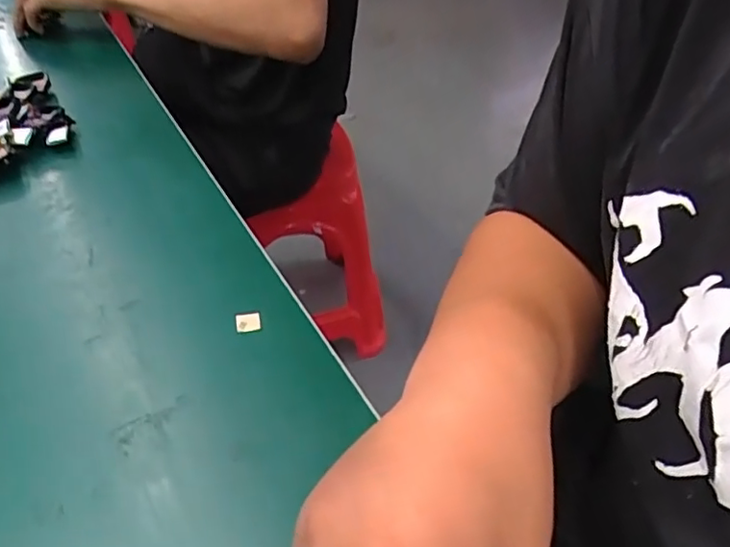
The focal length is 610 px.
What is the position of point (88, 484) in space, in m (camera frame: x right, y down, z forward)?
(-0.148, 0.113, 0.304)

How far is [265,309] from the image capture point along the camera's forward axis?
1.321ft

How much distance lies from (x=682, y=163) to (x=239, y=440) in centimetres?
24.4

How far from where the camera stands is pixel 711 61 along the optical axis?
0.242 meters

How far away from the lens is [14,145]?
54.1 cm

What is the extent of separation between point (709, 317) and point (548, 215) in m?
0.132

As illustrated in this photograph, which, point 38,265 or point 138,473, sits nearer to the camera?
point 138,473

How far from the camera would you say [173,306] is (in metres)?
0.409

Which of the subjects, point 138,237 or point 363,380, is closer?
point 138,237

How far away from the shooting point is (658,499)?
0.928 ft

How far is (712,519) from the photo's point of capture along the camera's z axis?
260mm

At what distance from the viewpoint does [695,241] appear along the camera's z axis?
24.8 cm

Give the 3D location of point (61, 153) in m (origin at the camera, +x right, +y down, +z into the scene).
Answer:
(-0.280, -0.110, 0.555)

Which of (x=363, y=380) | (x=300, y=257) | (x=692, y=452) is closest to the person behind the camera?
(x=692, y=452)

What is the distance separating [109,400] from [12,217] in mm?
232

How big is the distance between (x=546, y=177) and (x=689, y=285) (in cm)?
11.9

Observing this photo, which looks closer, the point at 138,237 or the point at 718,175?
the point at 718,175

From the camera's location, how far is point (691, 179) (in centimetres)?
24.9

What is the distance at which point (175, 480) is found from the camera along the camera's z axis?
306mm

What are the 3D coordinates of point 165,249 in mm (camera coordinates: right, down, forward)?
(-149, -17, 450)

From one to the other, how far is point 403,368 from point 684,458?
1.115 meters

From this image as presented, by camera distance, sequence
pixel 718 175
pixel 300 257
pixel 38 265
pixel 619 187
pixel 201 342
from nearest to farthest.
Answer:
pixel 718 175 → pixel 619 187 → pixel 201 342 → pixel 38 265 → pixel 300 257

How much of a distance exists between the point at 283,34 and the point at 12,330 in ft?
1.655
